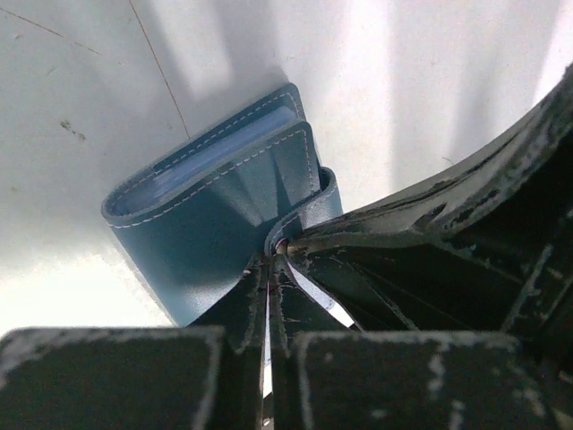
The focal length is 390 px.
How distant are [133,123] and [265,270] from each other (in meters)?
0.061

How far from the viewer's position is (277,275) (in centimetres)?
12.0

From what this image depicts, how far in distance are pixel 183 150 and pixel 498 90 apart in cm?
20.2

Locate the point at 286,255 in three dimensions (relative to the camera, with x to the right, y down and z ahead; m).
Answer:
(0.000, 0.015, 0.146)

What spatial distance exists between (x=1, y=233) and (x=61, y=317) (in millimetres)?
36

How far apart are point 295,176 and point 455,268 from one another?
0.220ft

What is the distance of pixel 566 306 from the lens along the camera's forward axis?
0.062 m

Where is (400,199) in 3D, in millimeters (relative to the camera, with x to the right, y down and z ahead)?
(33, -5, 114)

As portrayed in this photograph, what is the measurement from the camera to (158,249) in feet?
0.380

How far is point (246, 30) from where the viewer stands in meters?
0.121

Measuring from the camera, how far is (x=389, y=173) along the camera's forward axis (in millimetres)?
202

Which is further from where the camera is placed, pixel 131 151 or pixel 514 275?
pixel 131 151

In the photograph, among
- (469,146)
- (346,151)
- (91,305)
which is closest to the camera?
(91,305)

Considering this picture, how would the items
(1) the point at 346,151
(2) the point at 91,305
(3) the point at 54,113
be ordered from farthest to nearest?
(1) the point at 346,151 > (2) the point at 91,305 > (3) the point at 54,113

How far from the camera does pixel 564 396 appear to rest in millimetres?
67

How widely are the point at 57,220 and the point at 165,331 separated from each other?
93 mm

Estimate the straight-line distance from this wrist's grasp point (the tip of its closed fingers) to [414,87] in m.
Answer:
0.110

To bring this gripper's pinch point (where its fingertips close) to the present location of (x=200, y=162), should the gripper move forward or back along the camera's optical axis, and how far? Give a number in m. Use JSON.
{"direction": "back", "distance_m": 0.026}

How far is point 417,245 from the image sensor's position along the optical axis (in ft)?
0.304

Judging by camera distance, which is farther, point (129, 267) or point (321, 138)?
point (321, 138)

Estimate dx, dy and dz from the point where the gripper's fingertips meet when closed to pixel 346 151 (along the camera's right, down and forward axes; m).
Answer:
(0.033, -0.048, 0.025)

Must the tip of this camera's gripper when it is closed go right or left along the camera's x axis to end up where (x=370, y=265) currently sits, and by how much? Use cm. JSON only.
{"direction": "right", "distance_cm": 3.2}

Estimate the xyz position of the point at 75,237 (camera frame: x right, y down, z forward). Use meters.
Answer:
(-0.064, 0.007, 0.115)

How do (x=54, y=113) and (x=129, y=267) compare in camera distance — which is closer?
(x=54, y=113)

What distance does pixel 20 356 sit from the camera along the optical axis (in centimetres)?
3.2

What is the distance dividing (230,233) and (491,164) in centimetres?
8.2

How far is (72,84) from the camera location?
9.8cm
